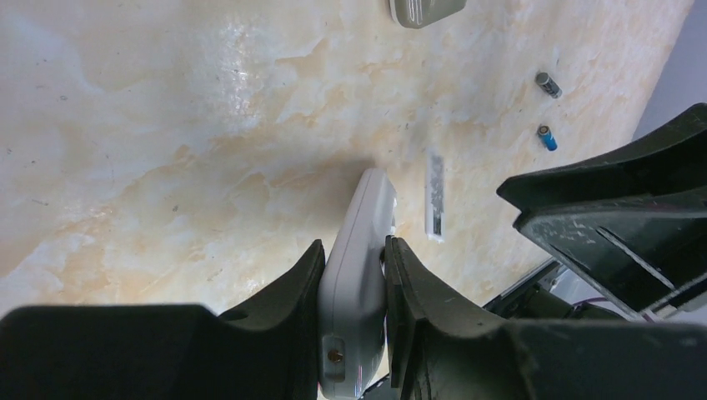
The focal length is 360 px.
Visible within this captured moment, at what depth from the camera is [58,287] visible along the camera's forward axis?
0.461ft

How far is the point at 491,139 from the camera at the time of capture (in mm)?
307

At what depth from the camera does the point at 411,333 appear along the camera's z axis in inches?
3.12

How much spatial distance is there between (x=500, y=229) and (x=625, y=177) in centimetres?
20.4

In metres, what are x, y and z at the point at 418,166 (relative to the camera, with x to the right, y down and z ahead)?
(0.042, -0.024, 0.257)

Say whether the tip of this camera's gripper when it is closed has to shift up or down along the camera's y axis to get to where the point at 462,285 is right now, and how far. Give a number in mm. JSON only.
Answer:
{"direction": "down", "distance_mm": 75}

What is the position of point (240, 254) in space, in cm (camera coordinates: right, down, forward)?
(-6.3, 2.9, 19.0)

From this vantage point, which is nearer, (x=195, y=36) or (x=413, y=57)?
(x=195, y=36)

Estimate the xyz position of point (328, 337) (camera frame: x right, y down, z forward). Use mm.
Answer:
(-9, 41, 108)

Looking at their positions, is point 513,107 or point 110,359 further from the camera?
point 513,107

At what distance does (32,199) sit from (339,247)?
10.8 centimetres

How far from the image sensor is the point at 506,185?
0.675ft

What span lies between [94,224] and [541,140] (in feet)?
1.241

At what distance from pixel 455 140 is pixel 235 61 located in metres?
0.177

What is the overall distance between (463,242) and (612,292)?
0.170 metres

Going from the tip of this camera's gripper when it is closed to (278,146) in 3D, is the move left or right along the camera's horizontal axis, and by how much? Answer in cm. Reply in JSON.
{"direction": "left", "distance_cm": 4.0}

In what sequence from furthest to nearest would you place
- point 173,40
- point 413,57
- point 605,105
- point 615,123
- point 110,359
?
point 615,123, point 605,105, point 413,57, point 173,40, point 110,359

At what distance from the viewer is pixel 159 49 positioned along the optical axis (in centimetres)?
12.9

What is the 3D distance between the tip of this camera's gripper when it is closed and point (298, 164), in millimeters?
64

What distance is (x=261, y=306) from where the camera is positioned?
81 millimetres

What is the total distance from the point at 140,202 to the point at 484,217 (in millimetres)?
305

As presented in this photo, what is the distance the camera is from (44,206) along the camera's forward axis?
0.416 feet

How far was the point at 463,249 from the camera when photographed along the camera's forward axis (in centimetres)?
36.2

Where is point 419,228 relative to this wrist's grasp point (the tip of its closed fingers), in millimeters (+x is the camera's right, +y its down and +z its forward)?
(49, 4, 143)

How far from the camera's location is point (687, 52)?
553mm

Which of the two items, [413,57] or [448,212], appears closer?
[413,57]

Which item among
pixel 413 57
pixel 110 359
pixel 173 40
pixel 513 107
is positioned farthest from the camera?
pixel 513 107
